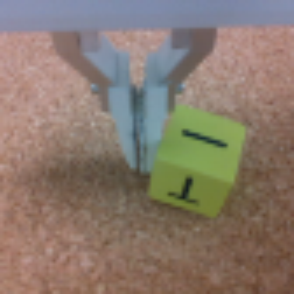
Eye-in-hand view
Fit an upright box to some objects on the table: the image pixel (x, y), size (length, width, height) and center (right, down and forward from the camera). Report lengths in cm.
- yellow-green cube: [197, 159]; [3.5, 3.4, 3.9]; [2.4, 0.8, 17.3] cm

